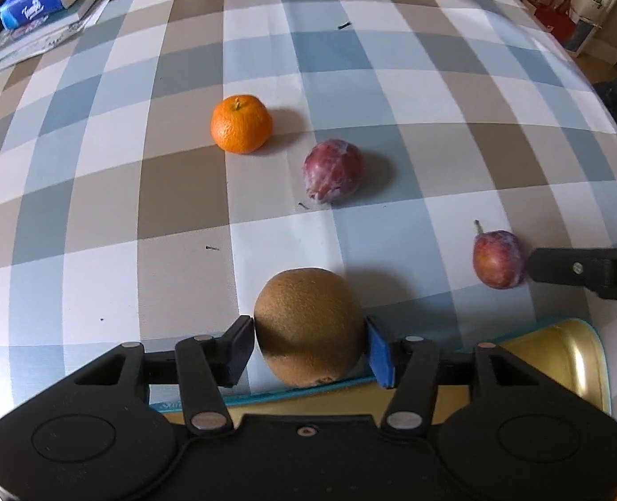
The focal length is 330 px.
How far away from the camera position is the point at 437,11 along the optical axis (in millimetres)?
296

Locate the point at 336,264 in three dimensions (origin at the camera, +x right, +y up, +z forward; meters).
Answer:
(0.016, -0.008, 0.195)

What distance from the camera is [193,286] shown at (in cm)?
18.8

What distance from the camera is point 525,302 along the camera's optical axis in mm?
190

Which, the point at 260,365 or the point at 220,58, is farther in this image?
the point at 220,58

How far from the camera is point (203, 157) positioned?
0.710 feet

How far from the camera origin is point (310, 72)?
0.246 meters

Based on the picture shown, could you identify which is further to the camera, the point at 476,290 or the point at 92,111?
the point at 92,111

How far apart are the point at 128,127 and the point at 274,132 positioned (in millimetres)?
121

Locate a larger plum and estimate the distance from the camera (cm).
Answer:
(332, 170), 18.3 cm

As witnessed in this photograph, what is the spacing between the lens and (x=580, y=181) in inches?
8.91

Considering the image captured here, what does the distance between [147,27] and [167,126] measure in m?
0.174

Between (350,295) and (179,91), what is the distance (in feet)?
0.709

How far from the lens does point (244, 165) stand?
21.5 centimetres

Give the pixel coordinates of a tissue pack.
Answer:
(39, 4)

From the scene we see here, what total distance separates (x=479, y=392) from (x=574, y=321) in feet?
0.496

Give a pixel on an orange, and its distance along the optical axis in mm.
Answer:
(241, 123), 192 mm

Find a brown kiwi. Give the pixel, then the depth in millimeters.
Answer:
[309, 326], 131 millimeters

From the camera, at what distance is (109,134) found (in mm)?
223

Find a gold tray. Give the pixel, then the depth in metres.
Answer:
(573, 361), 0.172 metres

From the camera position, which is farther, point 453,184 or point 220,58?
point 220,58

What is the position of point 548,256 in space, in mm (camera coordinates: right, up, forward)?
(123, -3, 137)
